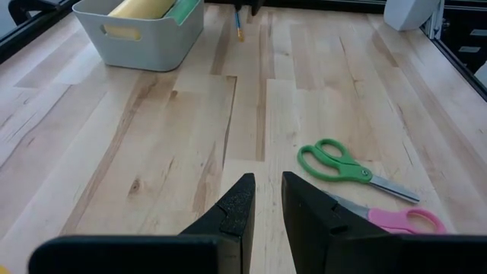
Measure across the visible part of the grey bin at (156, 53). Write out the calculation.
Real size ≈ 16.6 cm
Opposite edges: (88, 35), (198, 35)
Apparent size = 198 − 88 = 110 px
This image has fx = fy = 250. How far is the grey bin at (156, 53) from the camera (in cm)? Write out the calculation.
Distance = focal length × real size ÷ apparent size = 250 × 16.6 ÷ 110 = 37.7 cm
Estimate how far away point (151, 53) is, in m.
0.345
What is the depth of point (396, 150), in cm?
28.7
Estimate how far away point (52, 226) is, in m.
0.216
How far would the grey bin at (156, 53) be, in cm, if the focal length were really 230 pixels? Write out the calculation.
Distance = focal length × real size ÷ apparent size = 230 × 16.6 ÷ 110 = 34.7 cm
